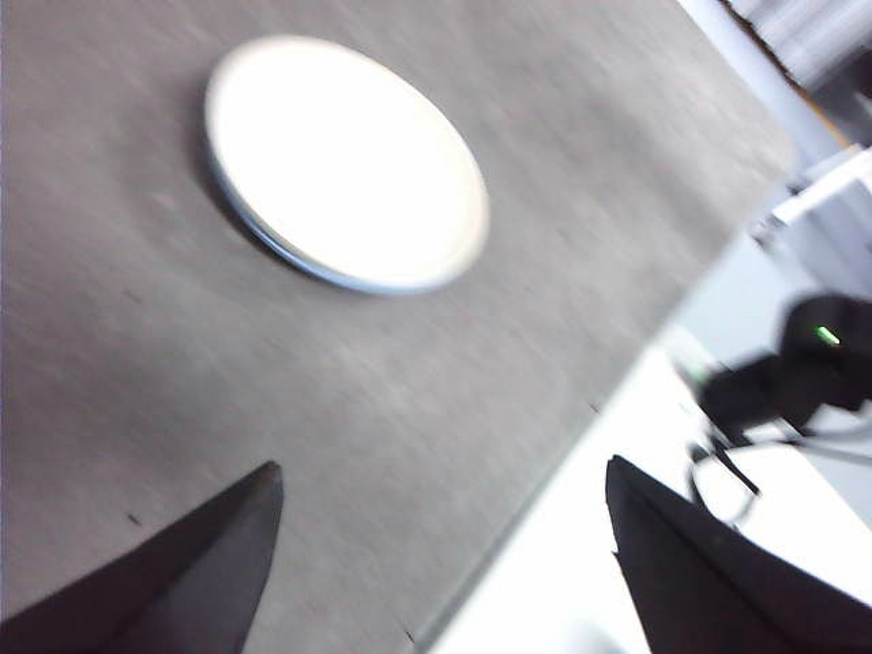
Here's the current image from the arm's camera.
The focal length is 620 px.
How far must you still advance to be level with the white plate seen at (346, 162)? 14.4 inches
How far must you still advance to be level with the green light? 11.3 inches
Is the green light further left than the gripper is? no
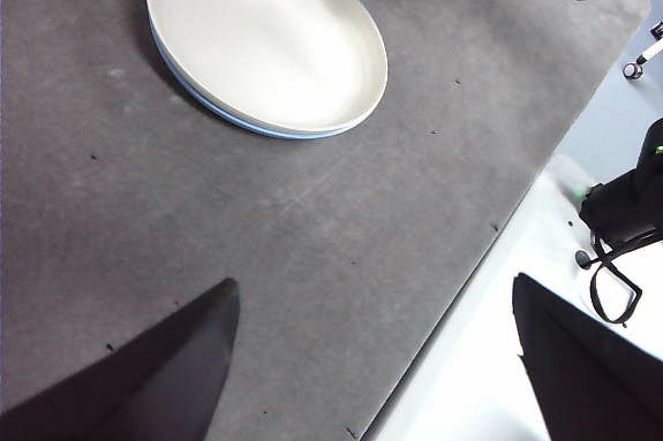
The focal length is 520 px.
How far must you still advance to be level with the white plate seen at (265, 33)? 14.2 inches
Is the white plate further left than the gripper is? yes
